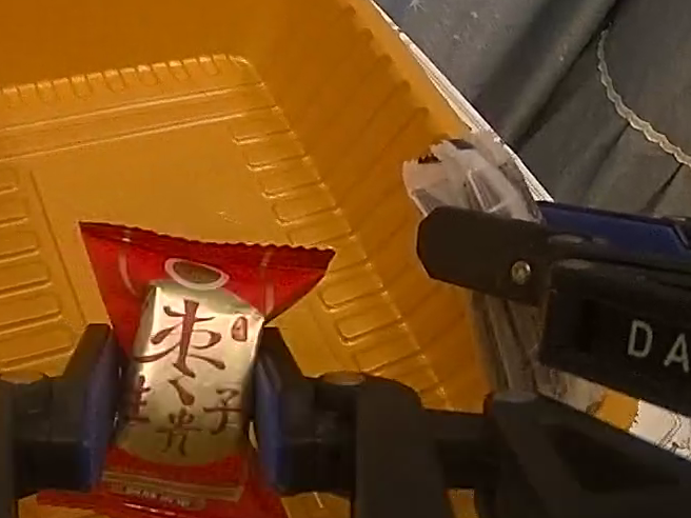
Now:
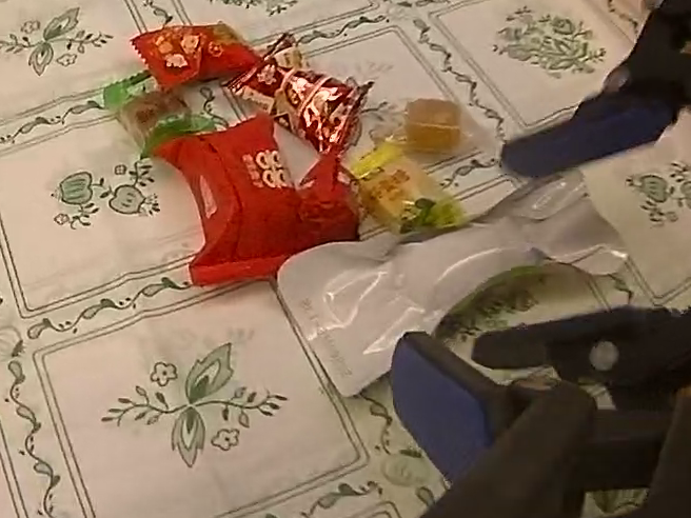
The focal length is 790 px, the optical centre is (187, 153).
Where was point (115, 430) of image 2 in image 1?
out of view
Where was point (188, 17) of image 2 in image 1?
out of view
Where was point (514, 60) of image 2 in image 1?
out of view
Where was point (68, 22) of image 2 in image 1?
out of view
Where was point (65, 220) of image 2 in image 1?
out of view
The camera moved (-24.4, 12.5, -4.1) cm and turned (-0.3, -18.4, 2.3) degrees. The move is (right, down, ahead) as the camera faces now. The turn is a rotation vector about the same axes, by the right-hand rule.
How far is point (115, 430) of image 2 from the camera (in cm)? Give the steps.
Same point in image 1: out of view, so can't triangulate
Depth by eye ~ 23.3 cm
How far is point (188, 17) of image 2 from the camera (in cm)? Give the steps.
Same point in image 1: out of view, so can't triangulate
Depth by eye ~ 34.8 cm
